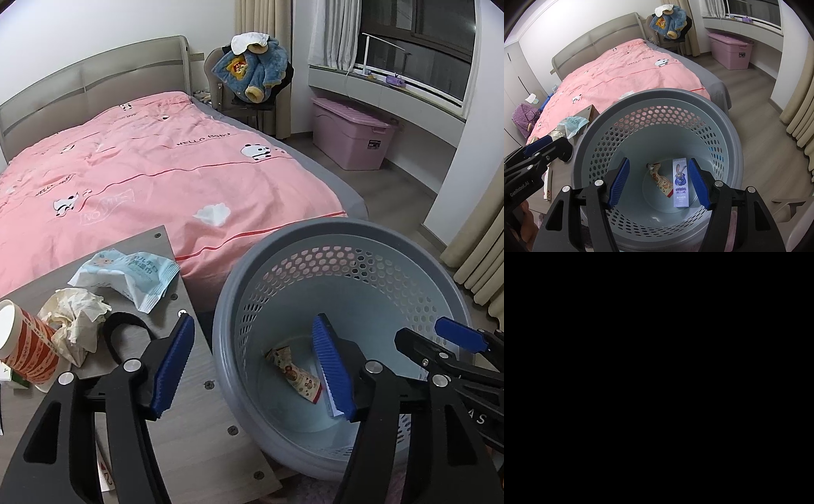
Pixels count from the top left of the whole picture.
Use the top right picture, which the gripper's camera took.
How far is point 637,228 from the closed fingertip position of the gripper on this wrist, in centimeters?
12.6

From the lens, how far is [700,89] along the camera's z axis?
1.384 ft

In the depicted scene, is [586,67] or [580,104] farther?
[586,67]

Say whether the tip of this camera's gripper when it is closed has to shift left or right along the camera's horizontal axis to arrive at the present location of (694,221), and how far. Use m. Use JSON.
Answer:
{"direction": "right", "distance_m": 0.043}

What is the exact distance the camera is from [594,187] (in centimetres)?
6.5

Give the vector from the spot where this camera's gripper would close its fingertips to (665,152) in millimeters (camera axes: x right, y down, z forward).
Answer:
(17, 31, 224)

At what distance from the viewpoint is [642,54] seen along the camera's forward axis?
0.85m

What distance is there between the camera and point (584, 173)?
0.570ft

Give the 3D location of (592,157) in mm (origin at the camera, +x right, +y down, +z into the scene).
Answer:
(-131, 56, 206)

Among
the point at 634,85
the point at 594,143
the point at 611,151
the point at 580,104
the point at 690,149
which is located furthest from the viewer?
the point at 580,104

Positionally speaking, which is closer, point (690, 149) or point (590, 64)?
point (690, 149)

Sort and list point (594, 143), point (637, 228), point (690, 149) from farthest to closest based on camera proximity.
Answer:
1. point (690, 149)
2. point (594, 143)
3. point (637, 228)

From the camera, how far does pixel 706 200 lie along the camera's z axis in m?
0.06

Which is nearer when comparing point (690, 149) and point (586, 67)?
point (690, 149)

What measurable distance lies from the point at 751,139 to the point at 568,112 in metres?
1.22

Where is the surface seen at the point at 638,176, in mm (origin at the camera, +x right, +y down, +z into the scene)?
(-66, 150, 362)

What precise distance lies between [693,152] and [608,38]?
224.0cm

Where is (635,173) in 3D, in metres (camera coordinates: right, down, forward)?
(-0.075, 0.133, 0.346)

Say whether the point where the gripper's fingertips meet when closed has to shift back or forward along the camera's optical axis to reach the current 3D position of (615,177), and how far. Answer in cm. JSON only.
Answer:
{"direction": "back", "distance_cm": 5.0}

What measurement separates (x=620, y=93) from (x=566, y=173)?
35.9 cm

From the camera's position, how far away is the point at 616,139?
10.28 inches

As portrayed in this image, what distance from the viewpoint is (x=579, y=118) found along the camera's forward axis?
0.26 meters

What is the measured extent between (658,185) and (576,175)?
24.4cm

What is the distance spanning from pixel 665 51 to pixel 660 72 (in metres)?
0.59

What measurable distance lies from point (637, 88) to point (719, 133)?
0.38 metres

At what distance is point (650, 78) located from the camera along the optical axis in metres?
0.47

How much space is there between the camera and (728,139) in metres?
0.13
